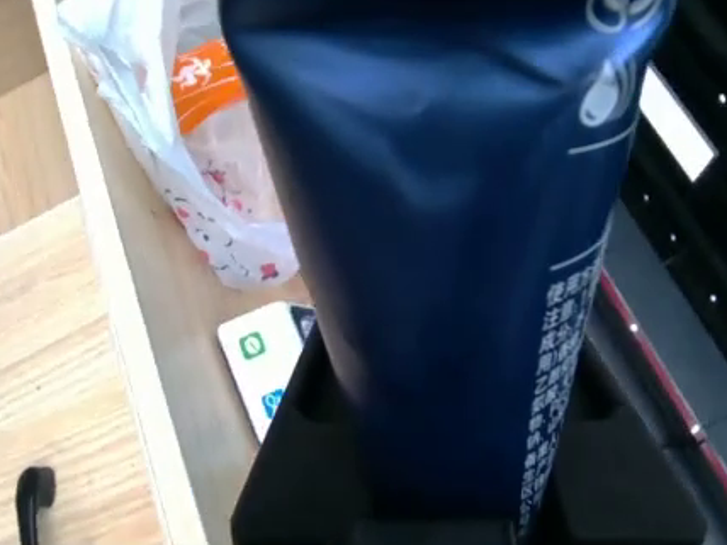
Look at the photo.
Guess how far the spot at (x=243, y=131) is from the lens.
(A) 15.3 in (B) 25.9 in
(B)
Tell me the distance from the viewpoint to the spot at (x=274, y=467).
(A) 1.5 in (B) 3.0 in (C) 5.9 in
(B)
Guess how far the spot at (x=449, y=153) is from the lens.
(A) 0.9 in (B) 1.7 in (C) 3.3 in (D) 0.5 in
(B)
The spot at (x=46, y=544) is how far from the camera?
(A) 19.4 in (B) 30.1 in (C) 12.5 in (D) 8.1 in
(C)
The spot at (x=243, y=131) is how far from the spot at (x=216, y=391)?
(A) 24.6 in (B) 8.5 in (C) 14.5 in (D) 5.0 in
(C)
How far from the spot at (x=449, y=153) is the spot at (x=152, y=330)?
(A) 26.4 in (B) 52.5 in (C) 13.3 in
(C)
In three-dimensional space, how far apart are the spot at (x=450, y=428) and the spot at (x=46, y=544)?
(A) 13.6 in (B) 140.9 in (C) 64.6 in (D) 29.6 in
(A)
